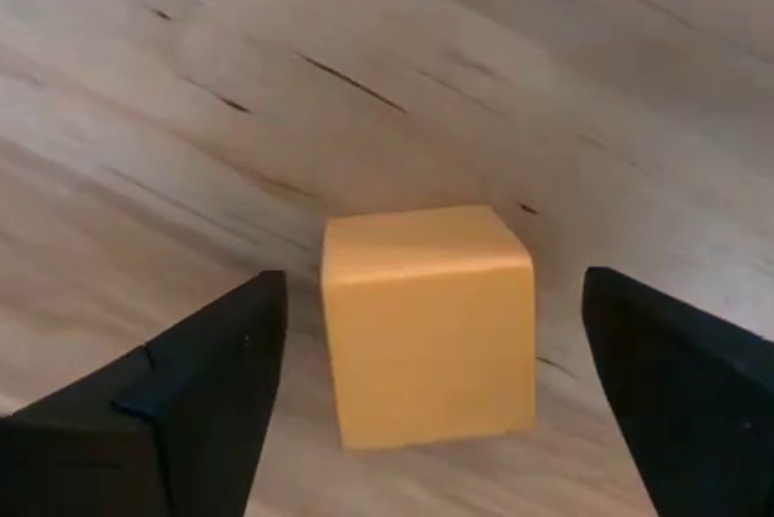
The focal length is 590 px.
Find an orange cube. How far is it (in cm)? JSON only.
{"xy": [430, 292], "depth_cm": 8.7}
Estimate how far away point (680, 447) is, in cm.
7.7
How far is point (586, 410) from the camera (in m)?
0.129
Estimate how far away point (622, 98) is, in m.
0.113
